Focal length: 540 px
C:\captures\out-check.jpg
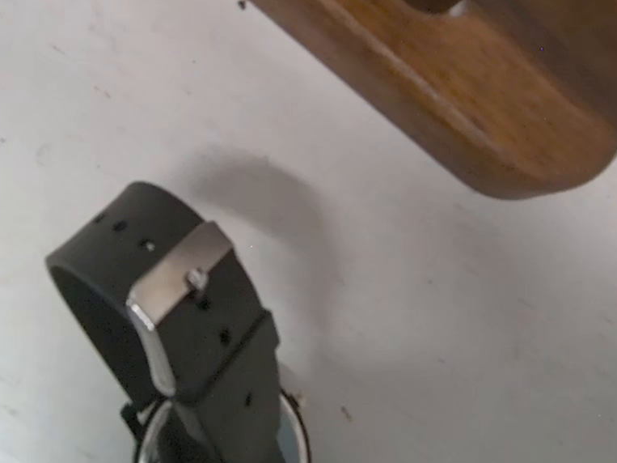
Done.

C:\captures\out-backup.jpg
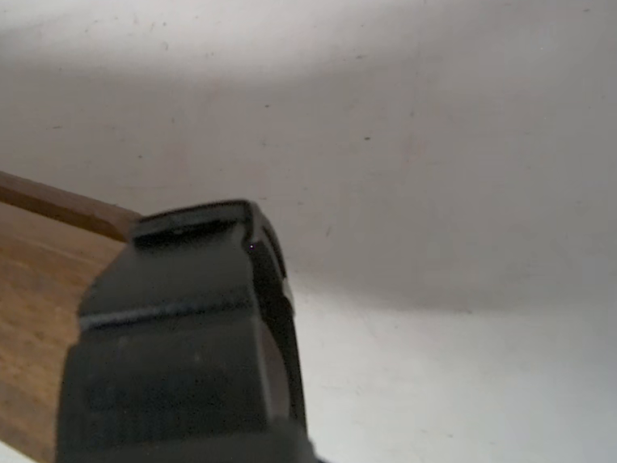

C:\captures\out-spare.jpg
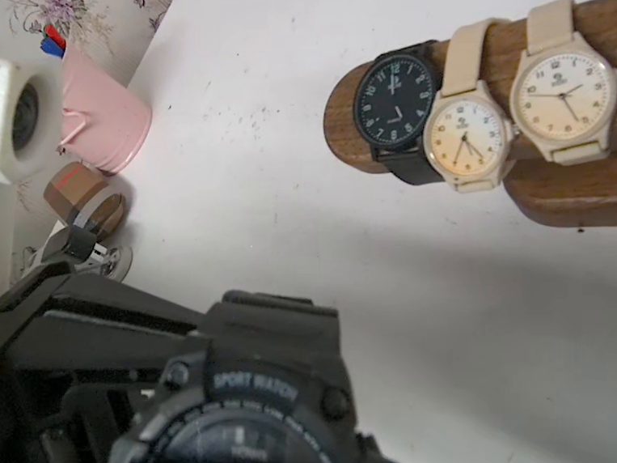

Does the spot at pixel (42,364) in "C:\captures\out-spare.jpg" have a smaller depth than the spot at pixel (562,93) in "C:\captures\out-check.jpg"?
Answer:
yes
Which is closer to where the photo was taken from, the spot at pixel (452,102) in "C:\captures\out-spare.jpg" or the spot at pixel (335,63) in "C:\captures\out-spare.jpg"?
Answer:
the spot at pixel (452,102) in "C:\captures\out-spare.jpg"
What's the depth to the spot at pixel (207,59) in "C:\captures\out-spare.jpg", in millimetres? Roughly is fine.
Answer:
566 mm
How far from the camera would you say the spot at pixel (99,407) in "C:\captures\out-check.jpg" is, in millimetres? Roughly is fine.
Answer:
123 mm
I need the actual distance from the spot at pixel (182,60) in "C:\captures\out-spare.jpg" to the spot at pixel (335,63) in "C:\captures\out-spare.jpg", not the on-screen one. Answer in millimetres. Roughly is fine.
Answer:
241 mm
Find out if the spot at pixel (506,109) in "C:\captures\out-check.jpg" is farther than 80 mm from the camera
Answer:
yes
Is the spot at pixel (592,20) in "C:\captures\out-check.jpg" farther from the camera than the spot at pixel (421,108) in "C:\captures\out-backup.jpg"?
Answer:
no
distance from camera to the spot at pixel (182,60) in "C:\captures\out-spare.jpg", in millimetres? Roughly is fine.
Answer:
598 mm
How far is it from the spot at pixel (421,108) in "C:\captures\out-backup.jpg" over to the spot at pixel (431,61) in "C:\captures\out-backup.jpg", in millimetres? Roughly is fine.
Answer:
14 mm
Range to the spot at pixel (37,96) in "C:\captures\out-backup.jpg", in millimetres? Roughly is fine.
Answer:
215 mm
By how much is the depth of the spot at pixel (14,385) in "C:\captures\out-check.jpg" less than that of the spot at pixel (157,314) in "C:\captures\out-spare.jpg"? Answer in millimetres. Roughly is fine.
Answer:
27 mm
